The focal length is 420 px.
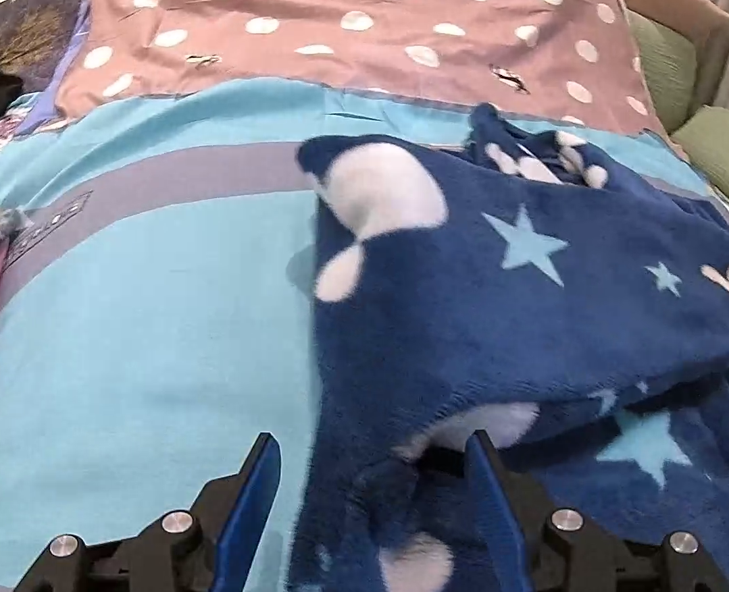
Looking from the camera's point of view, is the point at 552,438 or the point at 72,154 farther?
the point at 72,154

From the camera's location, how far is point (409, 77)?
0.632m

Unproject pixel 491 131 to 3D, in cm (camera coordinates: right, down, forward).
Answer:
(9.2, -12.3, 27.8)

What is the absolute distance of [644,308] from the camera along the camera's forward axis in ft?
0.544

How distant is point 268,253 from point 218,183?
11.1 centimetres

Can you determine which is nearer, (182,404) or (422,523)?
(422,523)

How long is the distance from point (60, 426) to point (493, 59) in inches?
36.23

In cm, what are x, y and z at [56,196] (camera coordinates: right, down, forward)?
(-35.5, -12.4, 37.4)

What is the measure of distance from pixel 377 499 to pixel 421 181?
12.8 cm

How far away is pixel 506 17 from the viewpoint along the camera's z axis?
78.5 centimetres

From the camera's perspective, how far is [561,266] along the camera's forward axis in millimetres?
172

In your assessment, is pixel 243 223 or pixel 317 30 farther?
pixel 317 30

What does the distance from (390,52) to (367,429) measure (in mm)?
731

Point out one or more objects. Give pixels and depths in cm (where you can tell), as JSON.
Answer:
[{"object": "dark blue fleece garment", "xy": [516, 315]}, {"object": "pink polka-dot cover", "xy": [354, 25], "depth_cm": 73.0}]

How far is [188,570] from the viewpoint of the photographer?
6.0cm

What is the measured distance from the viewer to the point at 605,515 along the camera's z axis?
0.368 ft

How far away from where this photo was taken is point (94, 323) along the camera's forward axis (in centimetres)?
19.5

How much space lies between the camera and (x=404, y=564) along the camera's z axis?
100mm
